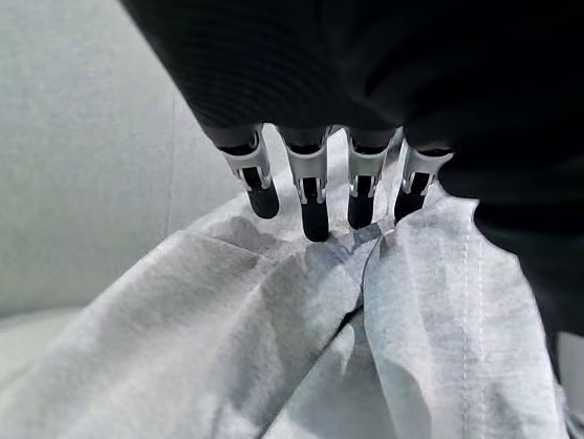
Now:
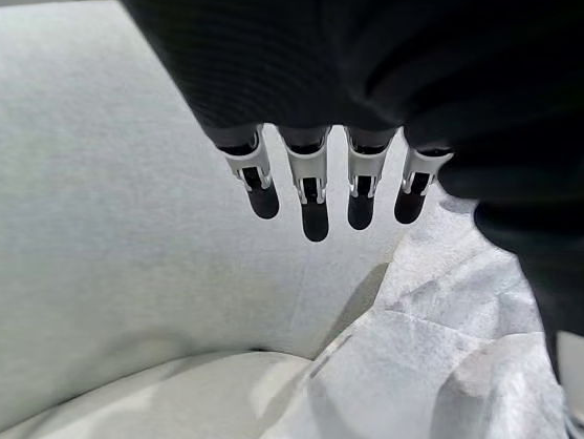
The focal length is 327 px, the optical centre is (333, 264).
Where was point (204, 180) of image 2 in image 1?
[35, 114]
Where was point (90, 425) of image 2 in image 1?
out of view
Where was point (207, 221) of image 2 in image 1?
[44, 161]
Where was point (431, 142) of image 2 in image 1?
on the gripper
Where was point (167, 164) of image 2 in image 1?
out of view
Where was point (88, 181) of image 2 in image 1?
out of view
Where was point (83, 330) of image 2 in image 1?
out of view
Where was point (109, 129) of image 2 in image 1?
out of view
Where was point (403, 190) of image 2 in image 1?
on the gripper
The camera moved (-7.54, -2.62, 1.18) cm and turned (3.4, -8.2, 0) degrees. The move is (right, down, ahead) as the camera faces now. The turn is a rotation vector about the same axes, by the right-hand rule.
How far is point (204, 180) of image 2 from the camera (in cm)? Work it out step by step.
In image 1: (35, 114)
Lens distortion: small
With the camera's turn undone = (35, 114) rotated by (-3.4, 8.2, 0) degrees = (117, 151)
Shift in x = 117 - 204 = -87 px
Pixels from centre = 117 - 333 = -216 px
Depth = (focal length * move right - pixels from centre * move ahead) / shift = (327 * (-7.54) - (-216) * 1.18) / (-87) = (-2465.58 - (-254.88)) / (-87) = -2210.7 / (-87) = 25.4 cm
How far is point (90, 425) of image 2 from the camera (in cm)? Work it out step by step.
In image 1: out of view, so can't triangulate
Estimated depth ≈ 24.2 cm
